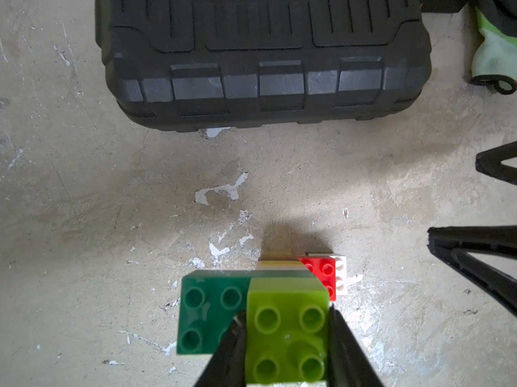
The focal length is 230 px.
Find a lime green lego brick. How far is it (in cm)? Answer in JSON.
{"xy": [286, 323], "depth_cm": 8.3}
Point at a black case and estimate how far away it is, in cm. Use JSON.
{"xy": [206, 63], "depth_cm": 17.2}
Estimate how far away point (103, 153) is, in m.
0.232
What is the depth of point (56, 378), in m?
0.210
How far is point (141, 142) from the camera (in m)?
0.237
